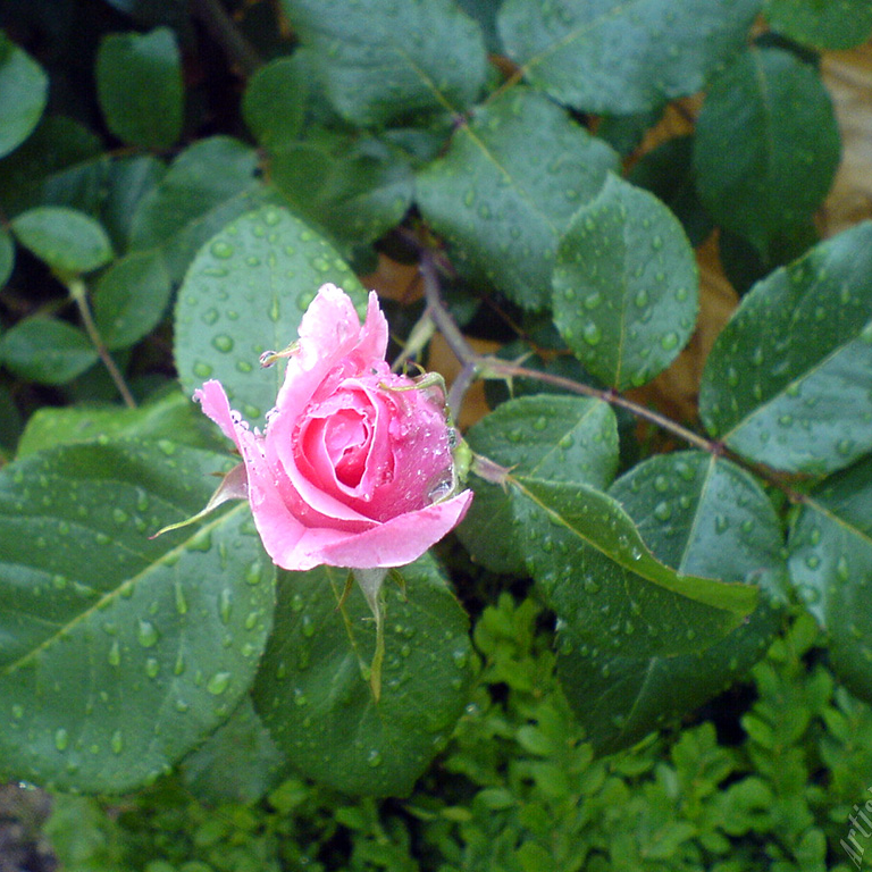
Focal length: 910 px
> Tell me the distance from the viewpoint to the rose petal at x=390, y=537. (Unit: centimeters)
Looks like 14.3cm.
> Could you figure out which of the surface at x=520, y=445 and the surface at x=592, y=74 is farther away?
The surface at x=592, y=74, it's more distant.
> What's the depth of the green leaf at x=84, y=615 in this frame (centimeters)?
That's 19.9cm.
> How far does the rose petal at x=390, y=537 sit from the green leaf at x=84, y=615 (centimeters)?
They're about 8.8cm apart.
